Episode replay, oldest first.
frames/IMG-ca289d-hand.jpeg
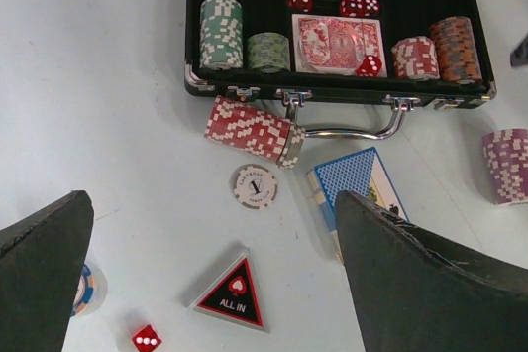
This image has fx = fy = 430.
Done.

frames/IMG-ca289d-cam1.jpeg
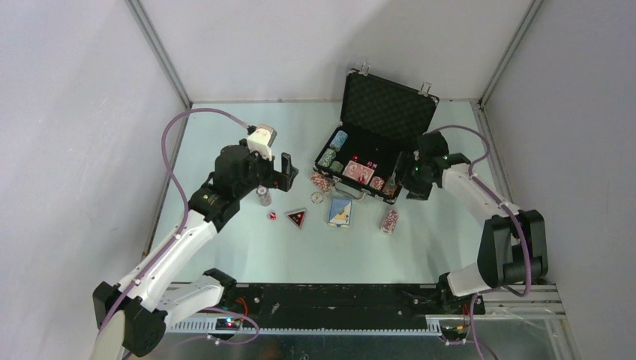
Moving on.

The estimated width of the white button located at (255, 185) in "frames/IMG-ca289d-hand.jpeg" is 0.039 m.
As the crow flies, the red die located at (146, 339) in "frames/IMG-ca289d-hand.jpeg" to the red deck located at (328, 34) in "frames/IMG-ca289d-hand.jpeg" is 0.313 m.
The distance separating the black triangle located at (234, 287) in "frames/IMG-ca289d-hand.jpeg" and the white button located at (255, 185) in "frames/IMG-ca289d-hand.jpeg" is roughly 0.089 m.
